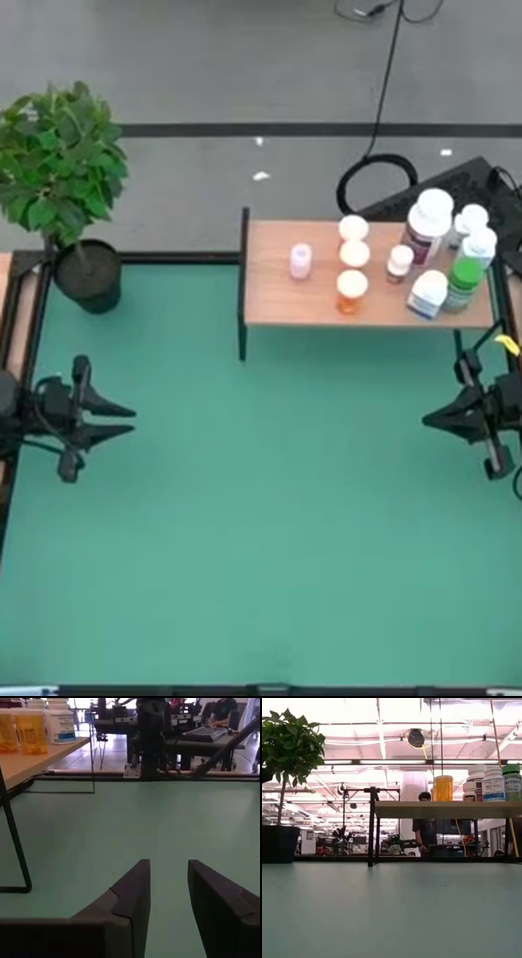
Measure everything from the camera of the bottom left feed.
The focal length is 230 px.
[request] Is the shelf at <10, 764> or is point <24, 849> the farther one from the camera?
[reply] Point <24, 849> lies farther out.
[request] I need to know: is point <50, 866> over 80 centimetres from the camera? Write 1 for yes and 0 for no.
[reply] 0
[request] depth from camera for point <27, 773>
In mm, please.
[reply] I'd estimate 322 millimetres.
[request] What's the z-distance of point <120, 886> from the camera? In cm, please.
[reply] That's 7.7 centimetres.
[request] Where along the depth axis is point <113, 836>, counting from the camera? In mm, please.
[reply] It's roughly 452 millimetres from the lens.
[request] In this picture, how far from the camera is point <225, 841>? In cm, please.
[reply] Its depth is about 42.2 centimetres.
